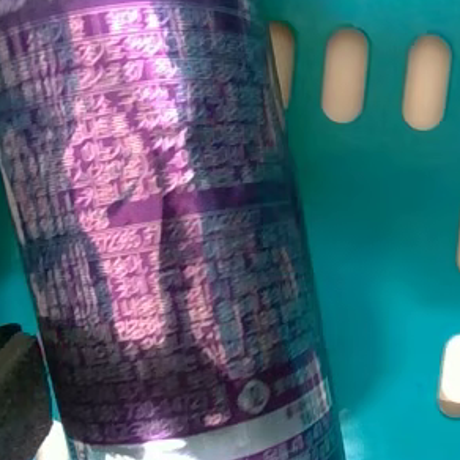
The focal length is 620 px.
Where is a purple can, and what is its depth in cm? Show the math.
Location: (181, 268)
Opposite edges: (24, 261), (297, 198)
Span in pixels = √((297 - 24)² + (261 - 198)²) = 280 px
Real span ≈ 5.0 cm
Distance from the camera = focal length × real span / span in pixels = 620 × 5.0 / 280 = 11.1 cm
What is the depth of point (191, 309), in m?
0.102
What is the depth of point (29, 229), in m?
0.107
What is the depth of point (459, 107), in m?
0.150
